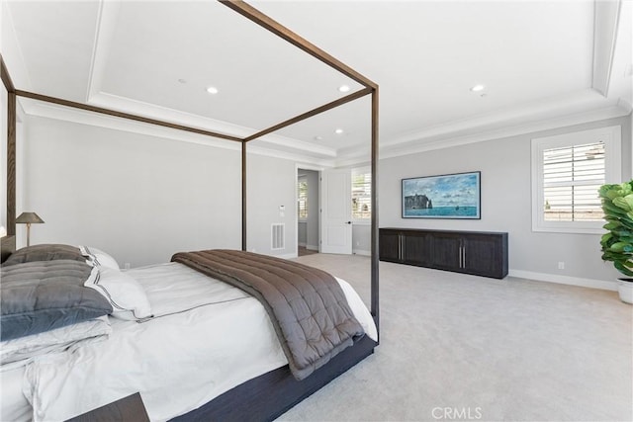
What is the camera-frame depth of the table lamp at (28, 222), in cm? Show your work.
Edge pixels: (43, 220), (26, 246)
True size parallel to the image plane ≈ 31.0 cm
Size in pixels = √((43 - 26)² + (246 - 220)²) = 31 px
Focal length ≈ 280 px
Distance from the camera = focal length × true size / size in pixels = 280 × 31.0 / 31 = 280.0 cm
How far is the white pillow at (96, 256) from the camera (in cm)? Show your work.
Edge pixels: (79, 246), (119, 269)
True size parallel to the image plane ≈ 37.7 cm
Size in pixels = √((119 - 79)² + (269 - 246)²) = 46 px
Distance from the camera = focal length × true size / size in pixels = 280 × 37.7 / 46 = 229.5 cm
